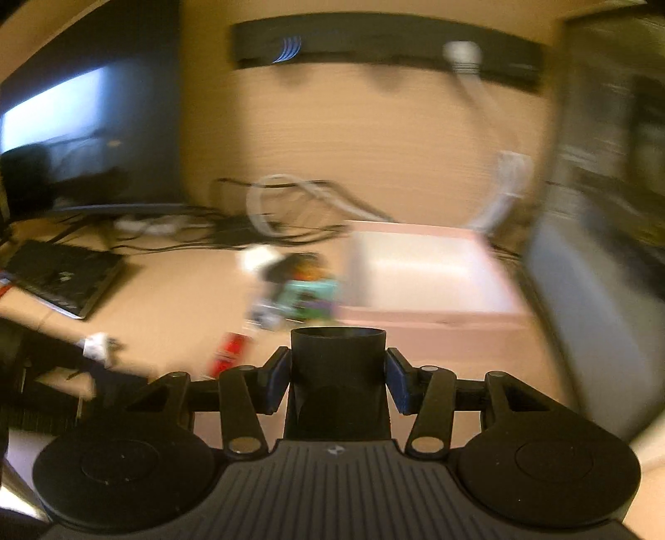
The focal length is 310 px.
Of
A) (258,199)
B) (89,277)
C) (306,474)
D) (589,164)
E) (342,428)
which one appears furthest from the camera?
(258,199)

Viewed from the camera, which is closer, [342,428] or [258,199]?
[342,428]

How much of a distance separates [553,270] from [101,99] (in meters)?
0.730

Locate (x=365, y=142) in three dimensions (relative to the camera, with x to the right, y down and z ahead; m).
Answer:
(0.045, -0.224, 0.453)

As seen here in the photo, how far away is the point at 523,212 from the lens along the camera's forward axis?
439 mm

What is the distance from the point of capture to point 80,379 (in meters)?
0.271

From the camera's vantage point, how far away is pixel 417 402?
0.092 meters

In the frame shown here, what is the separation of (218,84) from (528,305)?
613mm

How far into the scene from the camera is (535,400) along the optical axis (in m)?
0.069

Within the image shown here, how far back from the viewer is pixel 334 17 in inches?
12.83

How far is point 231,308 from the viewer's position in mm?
389

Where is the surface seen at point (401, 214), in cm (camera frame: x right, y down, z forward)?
(10.9, -12.0, 51.0)

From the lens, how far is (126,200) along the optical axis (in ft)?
1.399

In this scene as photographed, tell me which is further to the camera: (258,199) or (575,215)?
(258,199)

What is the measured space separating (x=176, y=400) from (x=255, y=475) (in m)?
0.036

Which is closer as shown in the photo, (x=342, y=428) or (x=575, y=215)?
(x=342, y=428)

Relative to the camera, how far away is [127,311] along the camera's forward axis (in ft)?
1.227

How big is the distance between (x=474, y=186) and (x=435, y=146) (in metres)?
0.091

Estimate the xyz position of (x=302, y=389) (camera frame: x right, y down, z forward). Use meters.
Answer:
(-0.014, 0.040, 0.115)

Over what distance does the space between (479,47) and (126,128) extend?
54.3cm

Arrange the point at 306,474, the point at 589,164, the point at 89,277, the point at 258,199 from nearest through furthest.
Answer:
1. the point at 306,474
2. the point at 589,164
3. the point at 89,277
4. the point at 258,199

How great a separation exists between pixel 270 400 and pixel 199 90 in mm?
557

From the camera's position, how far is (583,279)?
0.259m
